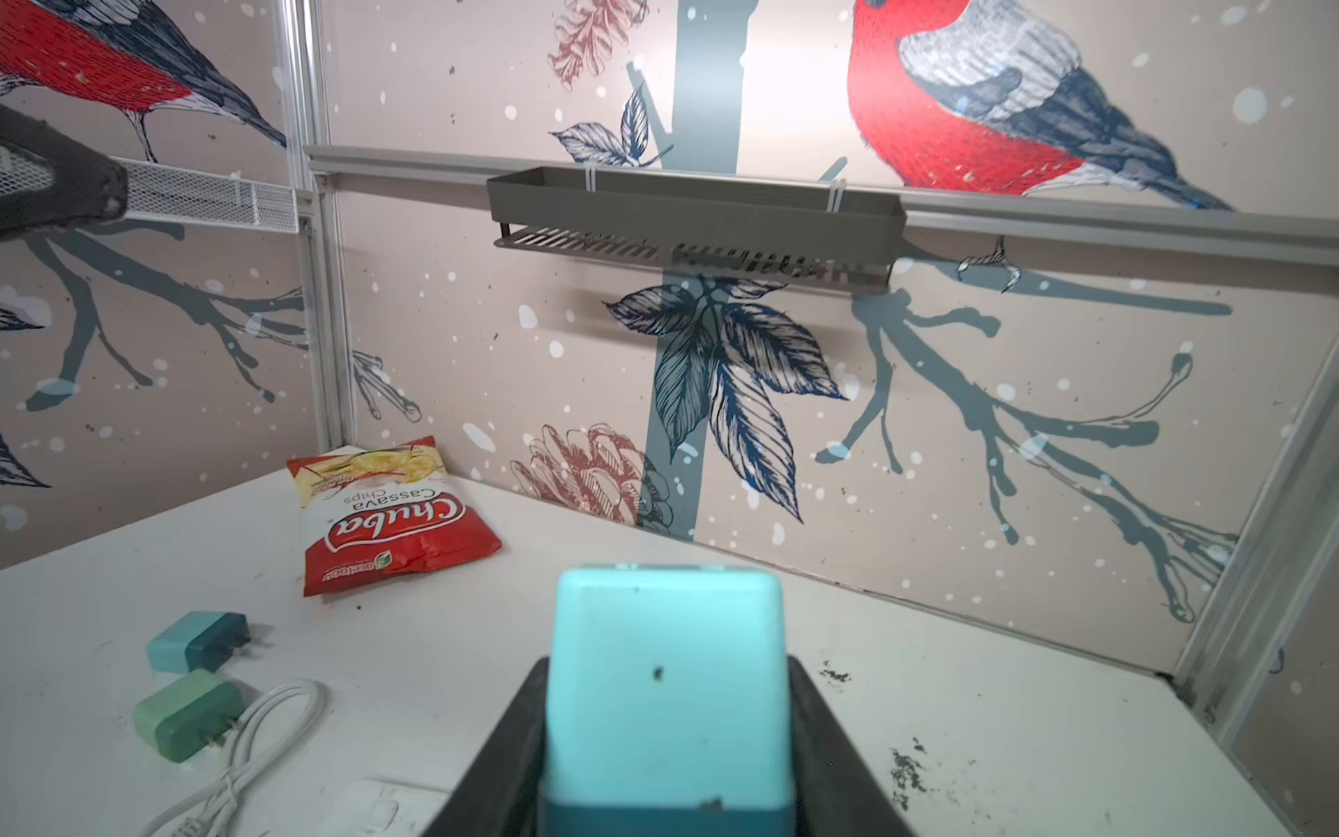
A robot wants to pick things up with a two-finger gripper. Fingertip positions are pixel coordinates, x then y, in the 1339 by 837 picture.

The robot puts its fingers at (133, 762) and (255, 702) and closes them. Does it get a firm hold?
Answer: Yes

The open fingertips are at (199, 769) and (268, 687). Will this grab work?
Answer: No

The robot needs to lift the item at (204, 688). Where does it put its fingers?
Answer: [[120, 753], [255, 694]]

